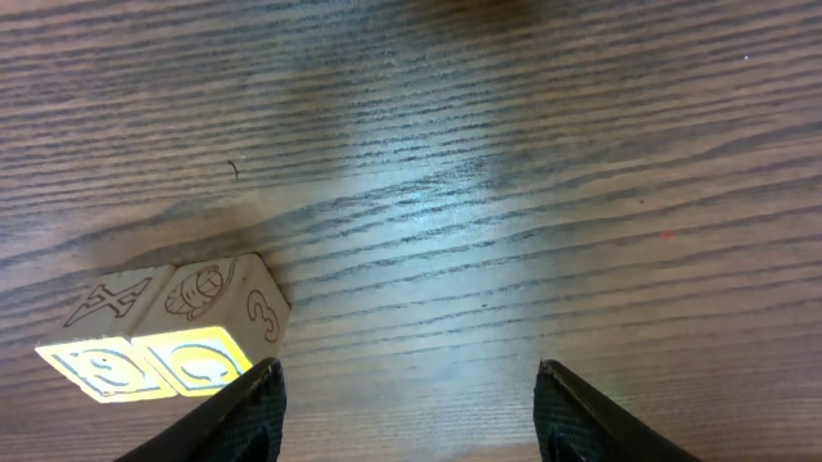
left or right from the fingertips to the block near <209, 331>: left
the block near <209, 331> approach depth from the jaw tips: 18 mm
